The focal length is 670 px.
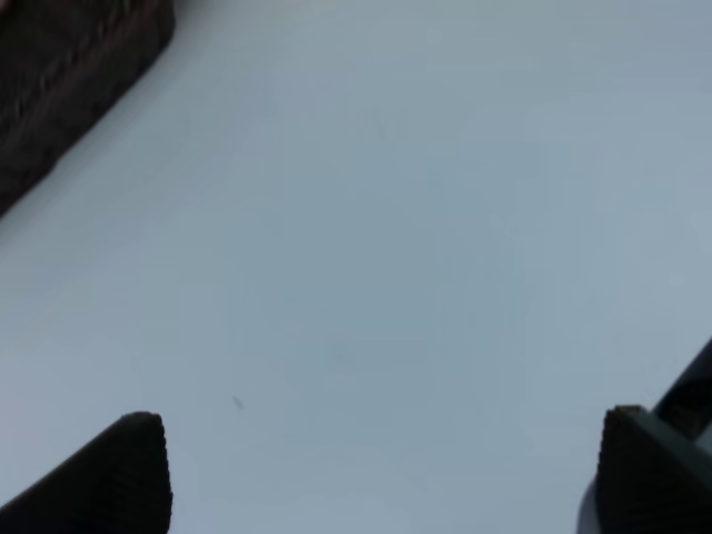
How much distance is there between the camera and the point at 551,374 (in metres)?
0.404

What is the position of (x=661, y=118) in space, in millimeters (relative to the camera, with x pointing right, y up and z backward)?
(189, 90, -423)

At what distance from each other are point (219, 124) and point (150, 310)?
0.130 m

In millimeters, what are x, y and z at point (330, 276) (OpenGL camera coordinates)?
(-15, -8, -424)

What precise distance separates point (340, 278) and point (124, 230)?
14.6 centimetres

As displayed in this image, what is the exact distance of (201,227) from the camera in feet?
1.436

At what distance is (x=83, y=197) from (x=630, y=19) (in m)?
0.370

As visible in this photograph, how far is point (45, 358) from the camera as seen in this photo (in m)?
0.434

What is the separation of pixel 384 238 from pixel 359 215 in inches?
0.86

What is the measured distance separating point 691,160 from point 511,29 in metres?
0.139

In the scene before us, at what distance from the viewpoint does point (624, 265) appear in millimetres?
411

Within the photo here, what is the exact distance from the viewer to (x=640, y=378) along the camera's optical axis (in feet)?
1.310

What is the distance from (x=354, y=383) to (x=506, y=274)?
115 mm

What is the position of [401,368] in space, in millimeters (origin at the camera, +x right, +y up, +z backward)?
(28, -64, -411)

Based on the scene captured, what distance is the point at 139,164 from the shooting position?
0.449 metres

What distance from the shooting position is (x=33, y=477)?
1.392 feet

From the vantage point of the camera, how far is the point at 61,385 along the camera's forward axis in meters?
0.430

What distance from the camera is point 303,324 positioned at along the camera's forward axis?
0.421 meters
